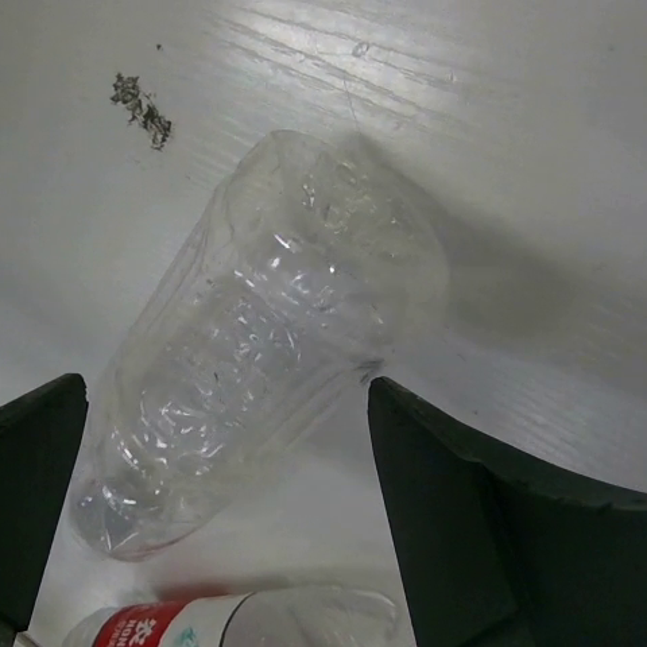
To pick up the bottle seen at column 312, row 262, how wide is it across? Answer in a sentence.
A gripper closing on the bottle seen at column 312, row 262 needs an opening of about 3.2 inches.
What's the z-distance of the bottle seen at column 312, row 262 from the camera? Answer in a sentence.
Measured from the camera, the bottle seen at column 312, row 262 is 6.9 inches away.
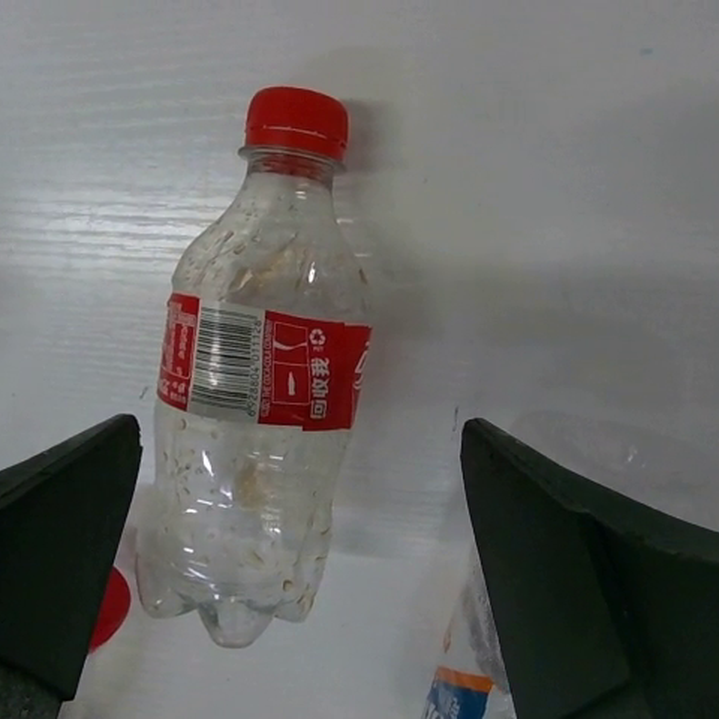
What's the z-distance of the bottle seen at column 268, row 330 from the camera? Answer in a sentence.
Measured from the camera, the bottle seen at column 268, row 330 is 6.2 inches away.
